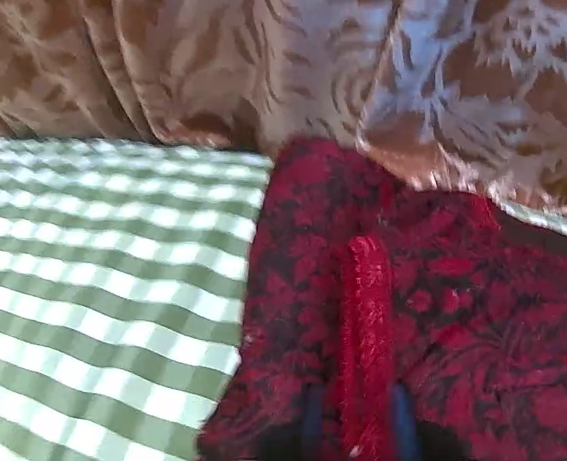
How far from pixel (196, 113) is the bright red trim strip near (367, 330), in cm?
Around 28.3 cm, point to point.

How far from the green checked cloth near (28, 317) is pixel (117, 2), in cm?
Around 21.7 cm, point to point.

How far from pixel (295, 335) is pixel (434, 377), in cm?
Around 5.0 cm, point to point.

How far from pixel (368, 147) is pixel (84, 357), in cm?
Around 24.3 cm, point to point.

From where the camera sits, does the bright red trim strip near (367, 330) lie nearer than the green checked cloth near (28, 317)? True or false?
True.

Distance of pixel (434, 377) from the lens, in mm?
117 mm or so.

